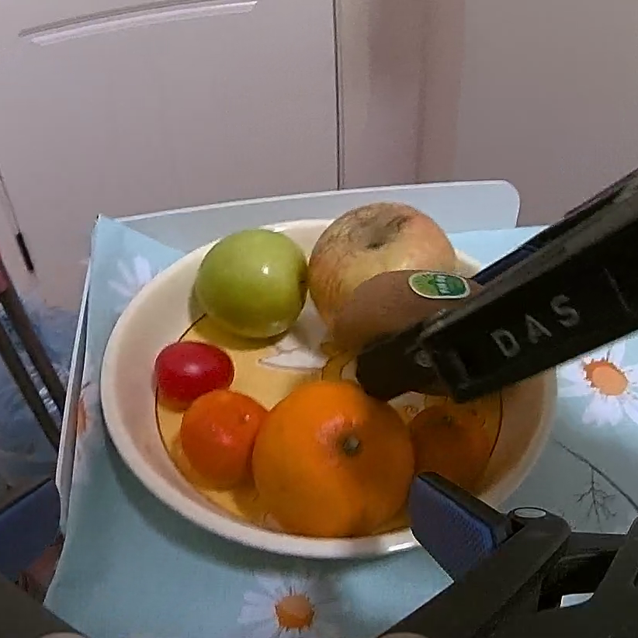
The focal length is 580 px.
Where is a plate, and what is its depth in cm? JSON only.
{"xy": [157, 318], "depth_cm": 28.6}
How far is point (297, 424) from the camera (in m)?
0.195
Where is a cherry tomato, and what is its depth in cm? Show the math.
Pixel: (192, 370)
Edge pixels: (156, 385), (226, 353)
Apparent span = √((226 − 156)² + (385 − 353)²) = 77 px
Physical span ≈ 3.5 cm
Distance = focal length × physical span ÷ apparent span = 580 × 3.5 ÷ 77 = 26.4 cm
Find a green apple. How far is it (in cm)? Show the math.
Pixel: (251, 279)
Edge pixels: (250, 230), (250, 338)
Apparent span = 338 − 230 = 108 px
Physical span ≈ 5.2 cm
Distance = focal length × physical span ÷ apparent span = 580 × 5.2 ÷ 108 = 27.9 cm
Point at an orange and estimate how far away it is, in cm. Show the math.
Pixel: (334, 455)
Edge pixels: (252, 459), (414, 459)
Apparent span = 414 − 252 = 162 px
Physical span ≈ 5.7 cm
Distance = focal length × physical span ÷ apparent span = 580 × 5.7 ÷ 162 = 20.4 cm
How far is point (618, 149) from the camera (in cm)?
55.3
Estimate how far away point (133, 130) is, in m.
1.151
